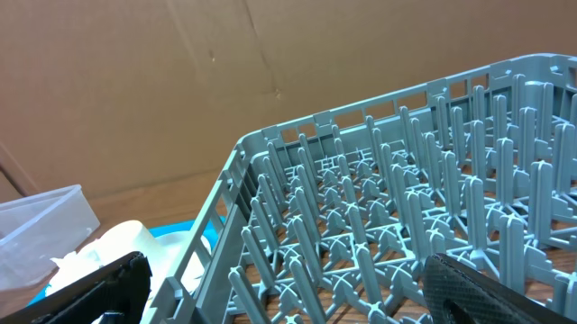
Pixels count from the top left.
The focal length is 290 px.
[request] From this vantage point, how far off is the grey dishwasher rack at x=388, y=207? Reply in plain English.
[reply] The range from the camera to the grey dishwasher rack at x=388, y=207 is 38.6 cm.
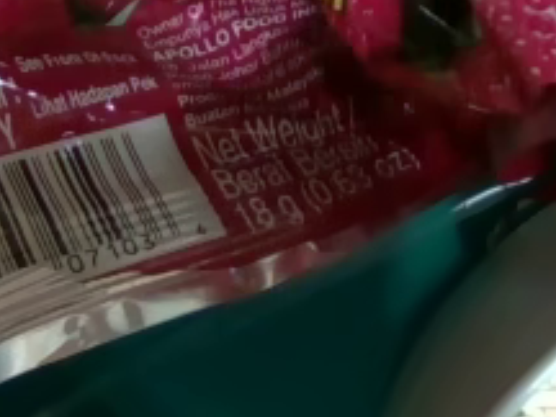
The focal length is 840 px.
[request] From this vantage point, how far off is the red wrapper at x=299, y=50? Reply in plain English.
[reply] The range from the camera to the red wrapper at x=299, y=50 is 8.9 cm.
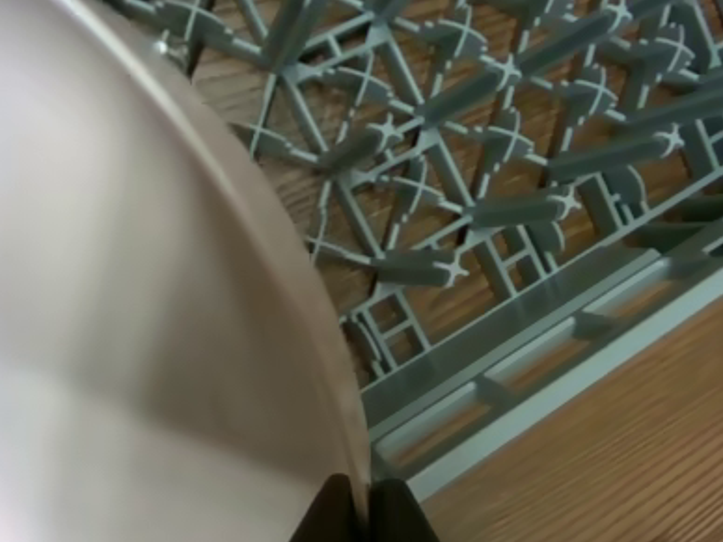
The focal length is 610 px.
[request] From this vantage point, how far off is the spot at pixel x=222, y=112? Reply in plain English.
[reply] The range from the camera to the spot at pixel x=222, y=112 is 27.2 cm.
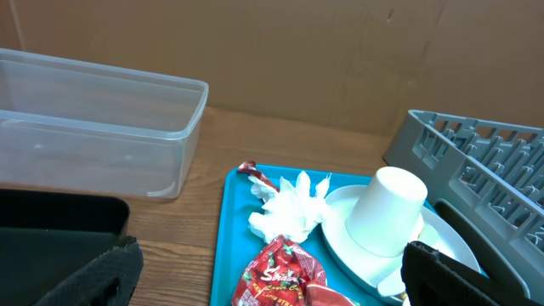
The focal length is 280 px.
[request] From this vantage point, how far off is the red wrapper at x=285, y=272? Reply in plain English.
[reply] The range from the camera to the red wrapper at x=285, y=272 is 25.7 cm.
